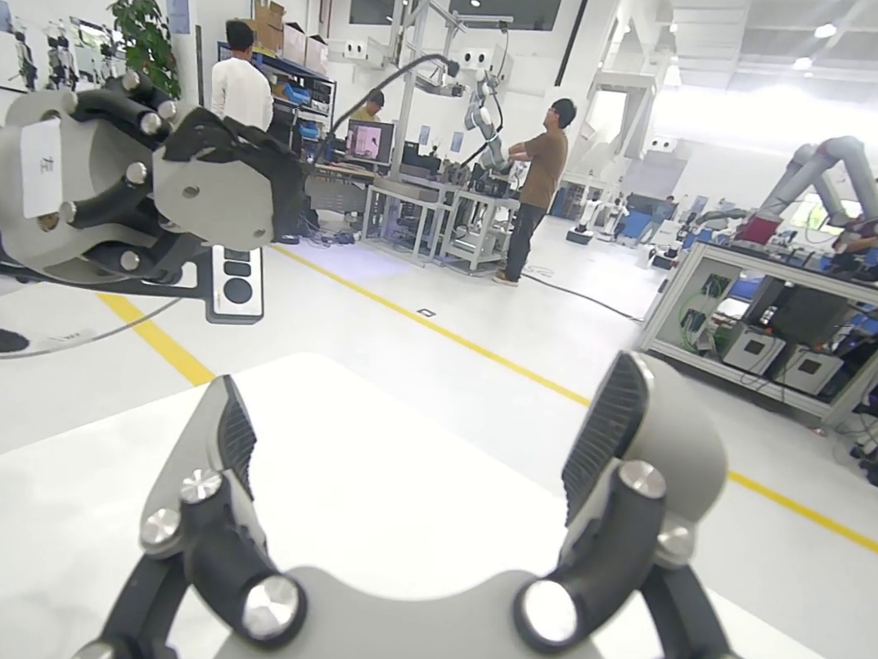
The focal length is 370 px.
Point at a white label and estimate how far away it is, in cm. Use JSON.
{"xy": [42, 140], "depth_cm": 14.8}
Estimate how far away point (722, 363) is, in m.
2.662
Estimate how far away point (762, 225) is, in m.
2.571
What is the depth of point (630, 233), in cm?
606.6
